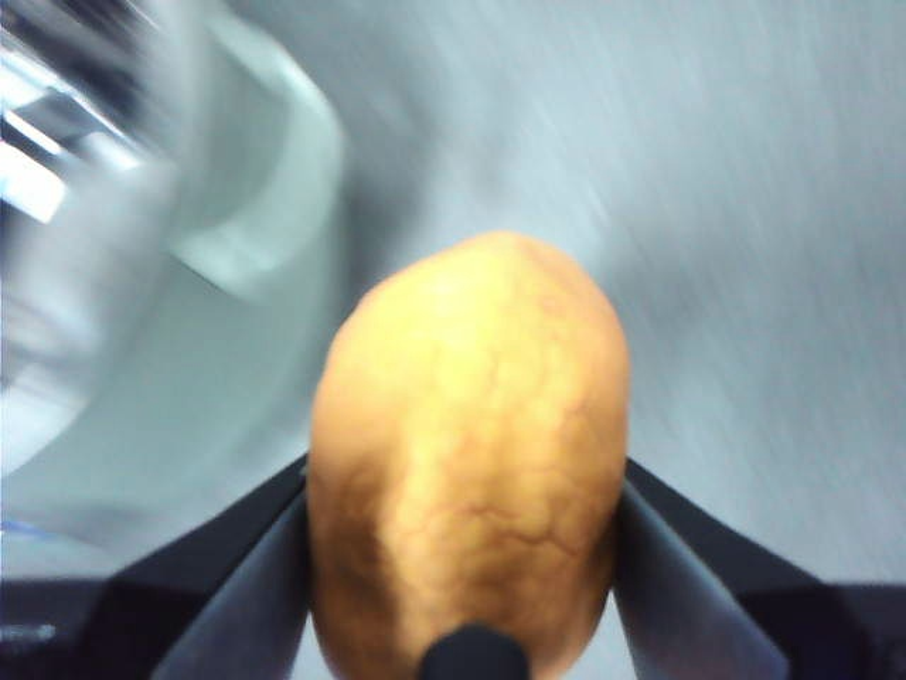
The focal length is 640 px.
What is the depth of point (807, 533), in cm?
25.3
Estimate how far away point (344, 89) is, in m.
0.332
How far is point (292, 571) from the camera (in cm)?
10.4
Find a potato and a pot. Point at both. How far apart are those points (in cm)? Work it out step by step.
Potato: at (467, 454), depth ≈ 8.2 cm
Pot: at (186, 284), depth ≈ 19.0 cm
Offset in the image plane ≈ 8.8 cm
Depth offset = 19.0 − 8.2 = 10.8 cm
Total distance = √(offset in the image plane² + depth offset²) = √(8.8² + 10.8²) = 13.9 cm
